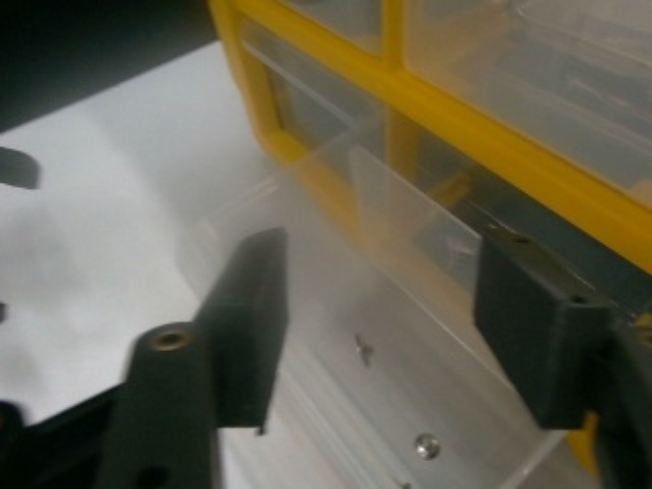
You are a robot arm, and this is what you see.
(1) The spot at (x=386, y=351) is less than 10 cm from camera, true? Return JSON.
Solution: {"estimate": false}
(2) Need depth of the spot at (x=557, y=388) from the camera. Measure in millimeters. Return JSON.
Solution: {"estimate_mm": 73}
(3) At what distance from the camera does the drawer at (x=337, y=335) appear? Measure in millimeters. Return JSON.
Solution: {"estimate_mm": 233}
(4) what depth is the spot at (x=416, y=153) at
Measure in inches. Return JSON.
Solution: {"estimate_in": 8.2}
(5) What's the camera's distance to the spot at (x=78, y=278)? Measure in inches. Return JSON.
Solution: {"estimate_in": 10.9}
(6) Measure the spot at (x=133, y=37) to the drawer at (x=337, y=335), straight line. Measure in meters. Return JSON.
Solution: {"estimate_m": 0.340}
